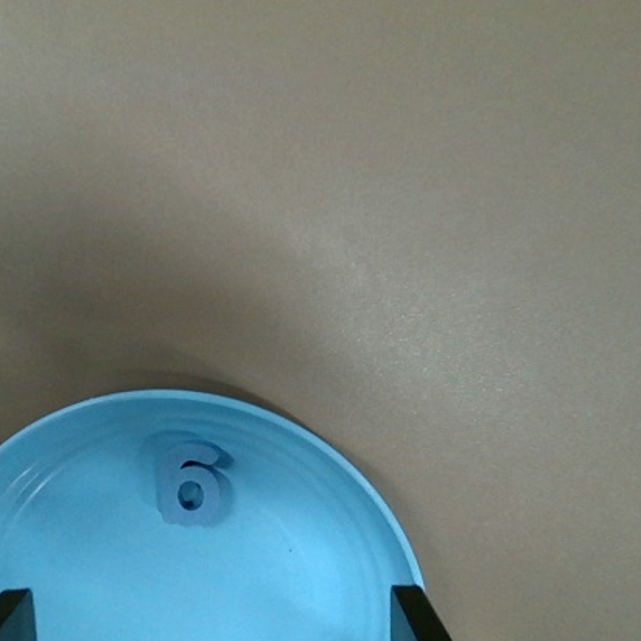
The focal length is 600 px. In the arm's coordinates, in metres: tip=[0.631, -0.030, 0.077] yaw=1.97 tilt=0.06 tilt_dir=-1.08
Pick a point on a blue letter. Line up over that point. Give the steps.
Blue letter: at (190, 479)
Spot straight below the gripper: (235, 501)
Error right in the image: about -0.017 m
Error up in the image: about 0.011 m
Image right, in the arm's axes = (cos(yaw), sin(yaw)) = (cos(1.97), sin(1.97)) = (-0.389, 0.921)
Image up, in the arm's axes = (-sin(yaw), cos(yaw)) = (-0.921, -0.389)
Move = error right * image right + error up * image up = -0.017 * (-0.389, 0.921) + 0.011 * (-0.921, -0.389) = (-0.004, -0.020) m
Goal = tip + move = (0.631, -0.030) + (-0.004, -0.020) = (0.627, -0.050) m
Distance to move = sqrt((-0.004)^2 + (-0.020)^2) = 0.02040 m
Lined up already (within 0.02 m)? 0.02040 >= 0.02, so no
